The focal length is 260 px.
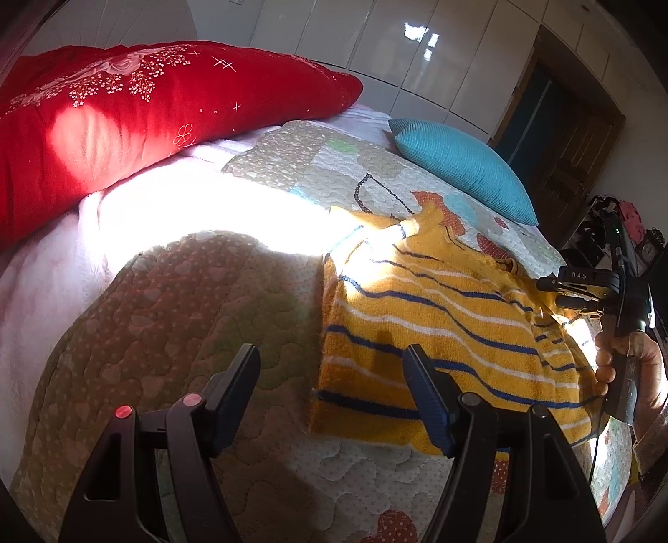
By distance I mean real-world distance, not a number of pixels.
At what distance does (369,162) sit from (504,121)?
2687mm

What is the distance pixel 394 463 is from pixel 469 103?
7.351ft

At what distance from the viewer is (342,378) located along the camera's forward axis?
0.119 metres

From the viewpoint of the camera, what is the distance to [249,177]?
0.271 meters

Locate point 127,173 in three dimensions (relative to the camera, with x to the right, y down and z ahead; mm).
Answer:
(-236, -122, 209)

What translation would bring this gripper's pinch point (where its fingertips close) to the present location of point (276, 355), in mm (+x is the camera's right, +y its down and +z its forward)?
(-33, 11, 19)

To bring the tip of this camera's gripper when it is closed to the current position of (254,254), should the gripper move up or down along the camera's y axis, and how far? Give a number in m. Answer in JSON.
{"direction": "up", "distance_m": 0.055}

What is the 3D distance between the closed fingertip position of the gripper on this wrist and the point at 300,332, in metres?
0.041

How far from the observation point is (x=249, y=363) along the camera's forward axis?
3.91 inches

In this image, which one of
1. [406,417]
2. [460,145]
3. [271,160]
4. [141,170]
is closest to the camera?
[406,417]

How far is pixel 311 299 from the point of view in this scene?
0.188 m

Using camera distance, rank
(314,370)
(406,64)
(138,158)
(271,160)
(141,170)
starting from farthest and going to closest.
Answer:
(406,64), (271,160), (141,170), (138,158), (314,370)

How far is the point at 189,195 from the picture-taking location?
0.227 m

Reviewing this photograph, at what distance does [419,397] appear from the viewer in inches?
3.51

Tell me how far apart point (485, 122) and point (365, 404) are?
90.31 inches

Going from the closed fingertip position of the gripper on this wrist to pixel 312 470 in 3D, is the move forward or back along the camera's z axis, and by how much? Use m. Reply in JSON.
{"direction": "back", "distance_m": 0.024}

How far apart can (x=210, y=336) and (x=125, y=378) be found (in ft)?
0.200

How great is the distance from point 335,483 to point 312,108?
0.654 m

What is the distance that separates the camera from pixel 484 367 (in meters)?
0.149

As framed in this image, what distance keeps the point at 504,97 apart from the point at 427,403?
237.0 cm

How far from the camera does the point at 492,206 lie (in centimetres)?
52.2

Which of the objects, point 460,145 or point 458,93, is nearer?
point 460,145

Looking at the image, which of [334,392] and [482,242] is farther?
[482,242]

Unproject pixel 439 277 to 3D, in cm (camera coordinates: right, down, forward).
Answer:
(8.7, -0.1, 19.4)

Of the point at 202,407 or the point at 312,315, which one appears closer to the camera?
the point at 202,407

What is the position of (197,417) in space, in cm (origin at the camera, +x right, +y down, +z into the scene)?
(-4.2, 4.3, 6.4)

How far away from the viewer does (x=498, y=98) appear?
1336mm
